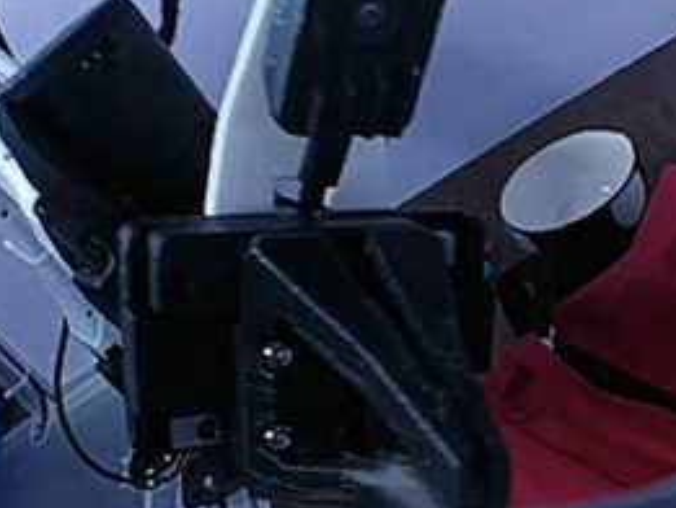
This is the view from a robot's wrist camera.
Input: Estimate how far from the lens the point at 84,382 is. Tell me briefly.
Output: About 95.2 centimeters.
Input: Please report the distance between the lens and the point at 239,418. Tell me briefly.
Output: Close to 22.9 centimeters.
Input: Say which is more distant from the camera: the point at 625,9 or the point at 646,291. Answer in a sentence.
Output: The point at 625,9, it's more distant.
